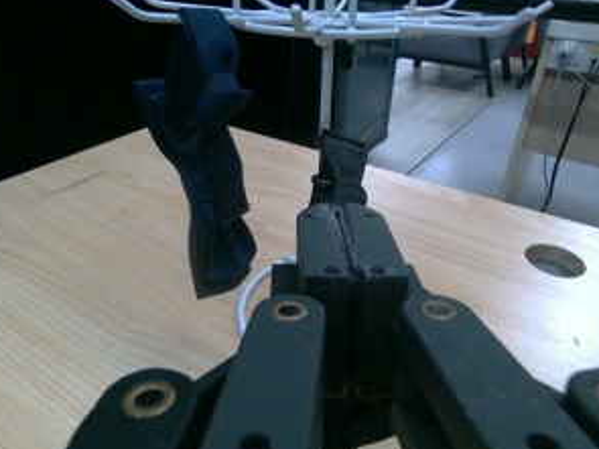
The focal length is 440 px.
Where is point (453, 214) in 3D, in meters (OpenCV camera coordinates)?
(0.160, -0.011, 0.455)

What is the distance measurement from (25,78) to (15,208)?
0.793 meters

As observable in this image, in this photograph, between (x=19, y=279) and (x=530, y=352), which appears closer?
(x=530, y=352)

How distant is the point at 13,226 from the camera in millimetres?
425

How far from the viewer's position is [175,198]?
1.555 ft

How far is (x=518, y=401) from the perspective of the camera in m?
0.053

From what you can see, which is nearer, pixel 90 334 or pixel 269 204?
pixel 90 334

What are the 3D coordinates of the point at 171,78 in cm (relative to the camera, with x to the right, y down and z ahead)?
(-5.9, -6.8, 20.4)

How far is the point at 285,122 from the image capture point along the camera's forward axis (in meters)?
1.491

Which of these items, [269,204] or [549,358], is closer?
[549,358]

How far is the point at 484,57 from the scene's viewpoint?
2.995 m

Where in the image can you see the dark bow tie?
(206, 149)

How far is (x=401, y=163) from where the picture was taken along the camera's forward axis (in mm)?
2113

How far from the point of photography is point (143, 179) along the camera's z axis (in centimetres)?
50.8

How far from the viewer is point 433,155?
2.206 metres

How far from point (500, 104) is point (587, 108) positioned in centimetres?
176.4

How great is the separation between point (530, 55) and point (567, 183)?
7.232 feet

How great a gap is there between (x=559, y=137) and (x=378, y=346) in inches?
59.86
